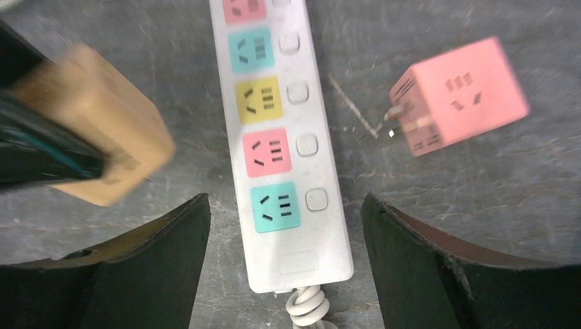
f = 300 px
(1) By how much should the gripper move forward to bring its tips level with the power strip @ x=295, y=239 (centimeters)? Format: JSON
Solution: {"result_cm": 1.4}
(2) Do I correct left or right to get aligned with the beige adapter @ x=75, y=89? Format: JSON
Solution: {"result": "left"}
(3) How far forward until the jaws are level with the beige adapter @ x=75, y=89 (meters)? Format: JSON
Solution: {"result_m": 0.028}
